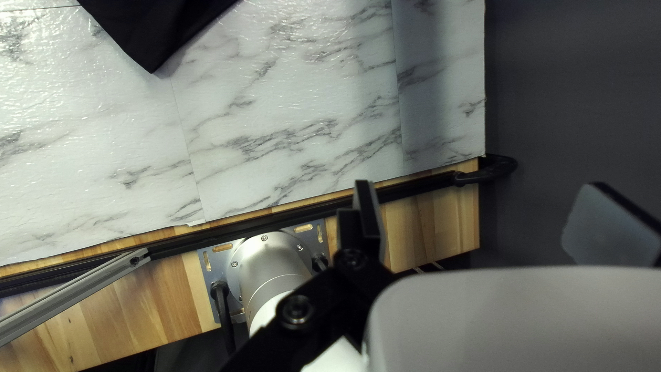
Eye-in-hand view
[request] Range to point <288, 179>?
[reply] Approx. 514mm.
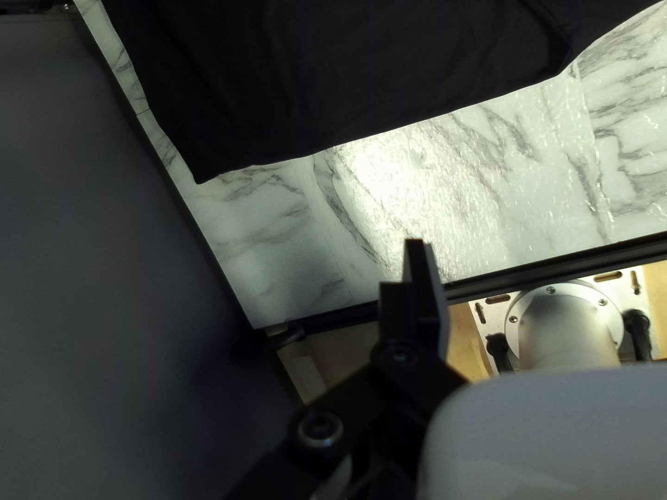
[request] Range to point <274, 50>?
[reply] Approx. 523mm.
